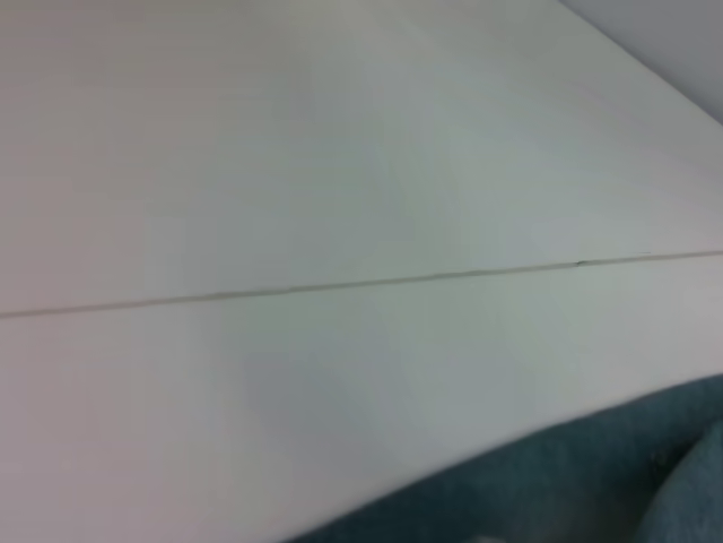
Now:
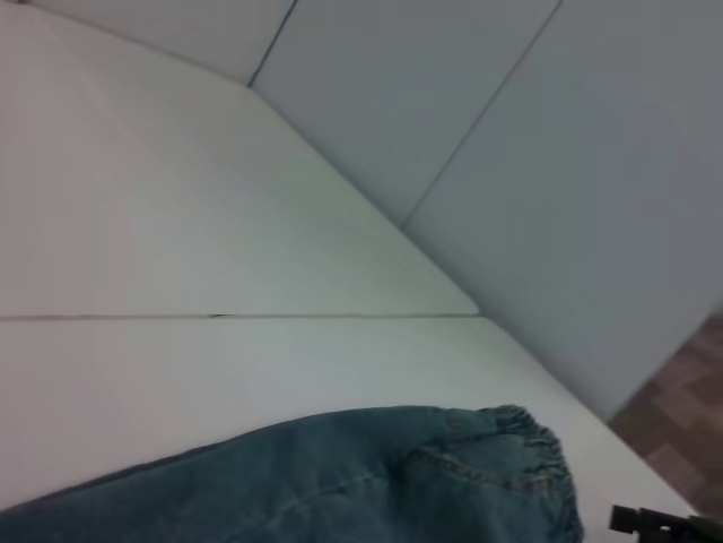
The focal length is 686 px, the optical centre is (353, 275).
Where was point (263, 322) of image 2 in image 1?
[625, 268]
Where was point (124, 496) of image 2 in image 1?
[543, 447]
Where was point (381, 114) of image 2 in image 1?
[721, 12]
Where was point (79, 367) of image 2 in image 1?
[475, 322]
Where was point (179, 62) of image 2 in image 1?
out of view
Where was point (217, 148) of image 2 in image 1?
[542, 78]
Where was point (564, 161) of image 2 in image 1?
out of view
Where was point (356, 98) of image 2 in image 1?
out of view
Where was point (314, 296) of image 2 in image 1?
[670, 235]
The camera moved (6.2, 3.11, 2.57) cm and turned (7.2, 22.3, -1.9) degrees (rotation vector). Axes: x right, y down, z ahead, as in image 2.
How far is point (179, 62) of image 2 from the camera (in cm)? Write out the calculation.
Match in image 1: out of view, so can't triangulate
Estimated depth ≈ 106.8 cm
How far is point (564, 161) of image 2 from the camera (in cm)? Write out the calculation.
Match in image 1: out of view, so can't triangulate
Estimated depth ≈ 88.3 cm
